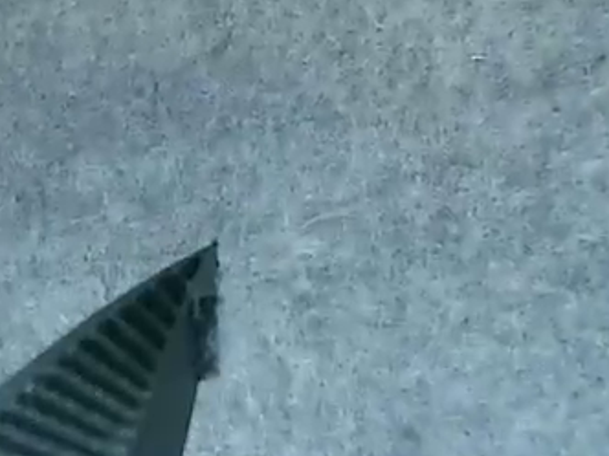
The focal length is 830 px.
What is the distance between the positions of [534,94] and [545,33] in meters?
0.015

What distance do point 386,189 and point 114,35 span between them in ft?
0.291

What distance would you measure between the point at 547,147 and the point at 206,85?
9.0 centimetres

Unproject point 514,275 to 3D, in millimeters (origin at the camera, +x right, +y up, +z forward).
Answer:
(52, -12, 213)

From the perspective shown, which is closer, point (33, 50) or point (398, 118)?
point (398, 118)

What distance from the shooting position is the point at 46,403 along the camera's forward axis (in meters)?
0.097

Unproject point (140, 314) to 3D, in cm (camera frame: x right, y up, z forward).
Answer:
(-2.3, -1.2, 11.5)

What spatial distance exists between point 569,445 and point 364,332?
56 millimetres

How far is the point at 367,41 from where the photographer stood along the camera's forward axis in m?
0.215

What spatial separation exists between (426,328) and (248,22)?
0.094 m

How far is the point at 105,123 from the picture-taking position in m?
0.233

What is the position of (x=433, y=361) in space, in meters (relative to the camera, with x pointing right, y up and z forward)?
(0.033, -0.034, 0.219)

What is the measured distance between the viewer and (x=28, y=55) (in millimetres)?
236

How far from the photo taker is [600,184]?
0.207m

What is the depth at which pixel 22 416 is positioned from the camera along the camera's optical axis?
0.094 metres

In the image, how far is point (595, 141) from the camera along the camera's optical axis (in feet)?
0.676

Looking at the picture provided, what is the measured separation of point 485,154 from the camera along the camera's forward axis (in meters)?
0.212

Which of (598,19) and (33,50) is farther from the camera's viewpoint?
(33,50)

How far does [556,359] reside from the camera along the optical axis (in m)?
0.213
